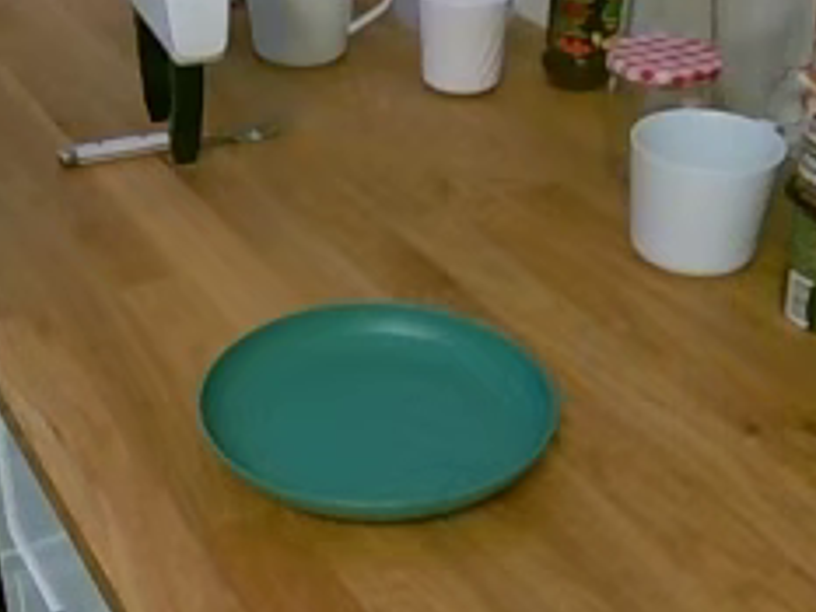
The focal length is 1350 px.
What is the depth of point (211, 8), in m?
0.91
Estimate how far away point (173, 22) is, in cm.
91.0
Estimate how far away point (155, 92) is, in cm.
108.0
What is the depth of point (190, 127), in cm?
100.5
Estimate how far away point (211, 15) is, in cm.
91.6
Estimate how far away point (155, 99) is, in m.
1.08
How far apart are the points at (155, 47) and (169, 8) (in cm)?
15.8
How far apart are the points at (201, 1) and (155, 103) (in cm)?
18.7
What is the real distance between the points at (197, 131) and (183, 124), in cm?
1.3
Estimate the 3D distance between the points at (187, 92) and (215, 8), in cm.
8.6
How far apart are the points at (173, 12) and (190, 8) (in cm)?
1.2
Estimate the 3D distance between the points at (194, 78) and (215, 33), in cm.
6.2
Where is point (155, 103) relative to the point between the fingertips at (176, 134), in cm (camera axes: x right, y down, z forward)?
-2.0, -2.9, 2.4
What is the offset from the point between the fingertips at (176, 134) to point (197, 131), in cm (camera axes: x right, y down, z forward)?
2.2, 0.5, -5.1
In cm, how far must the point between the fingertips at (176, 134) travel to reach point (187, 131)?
5.6
